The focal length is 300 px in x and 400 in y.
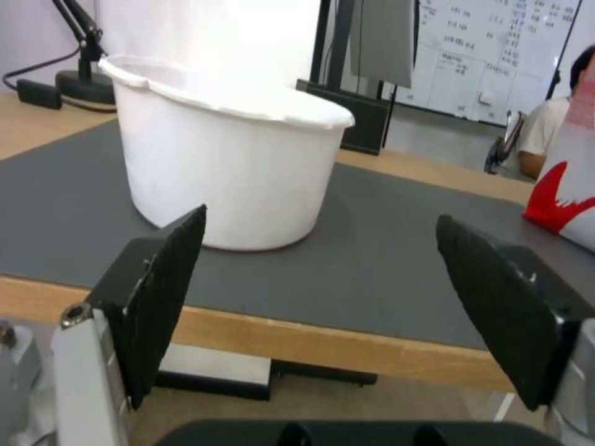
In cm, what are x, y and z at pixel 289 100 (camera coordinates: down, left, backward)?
(-11.7, 0.9, -38.0)

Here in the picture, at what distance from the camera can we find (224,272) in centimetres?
24.2

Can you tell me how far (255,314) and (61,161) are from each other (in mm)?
278

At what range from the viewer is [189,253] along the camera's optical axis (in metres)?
0.115

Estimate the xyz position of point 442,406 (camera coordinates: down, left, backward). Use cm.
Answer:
(58.9, -62.6, -128.9)

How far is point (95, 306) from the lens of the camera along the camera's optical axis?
7.9 centimetres

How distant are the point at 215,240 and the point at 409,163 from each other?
23.55 inches

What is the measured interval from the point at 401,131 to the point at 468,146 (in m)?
0.749

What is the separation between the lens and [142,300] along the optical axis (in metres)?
0.084

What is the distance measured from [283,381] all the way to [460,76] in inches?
104.23

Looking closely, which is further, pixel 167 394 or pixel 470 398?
pixel 470 398

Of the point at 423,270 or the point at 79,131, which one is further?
the point at 79,131

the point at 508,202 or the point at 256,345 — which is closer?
the point at 256,345

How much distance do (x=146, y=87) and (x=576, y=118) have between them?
60.2cm

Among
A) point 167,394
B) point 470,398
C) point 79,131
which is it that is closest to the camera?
point 79,131

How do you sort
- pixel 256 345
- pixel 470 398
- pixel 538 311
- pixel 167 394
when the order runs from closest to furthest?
pixel 538 311 → pixel 256 345 → pixel 167 394 → pixel 470 398

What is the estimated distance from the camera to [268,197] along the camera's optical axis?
0.805 ft

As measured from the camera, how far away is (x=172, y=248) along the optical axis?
0.331 ft

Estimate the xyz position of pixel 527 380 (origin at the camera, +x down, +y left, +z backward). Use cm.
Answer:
(3.2, -6.3, -8.2)

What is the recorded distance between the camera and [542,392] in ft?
0.255

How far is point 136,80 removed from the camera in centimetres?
20.7

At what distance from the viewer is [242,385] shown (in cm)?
111.9

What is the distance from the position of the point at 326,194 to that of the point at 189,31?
557mm
